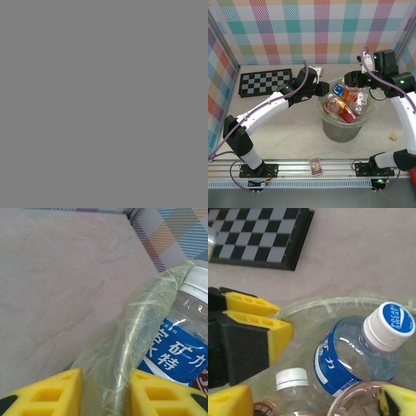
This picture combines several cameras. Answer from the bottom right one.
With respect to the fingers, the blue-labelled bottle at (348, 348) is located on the right.
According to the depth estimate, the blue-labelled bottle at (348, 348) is 19.1cm from the camera.
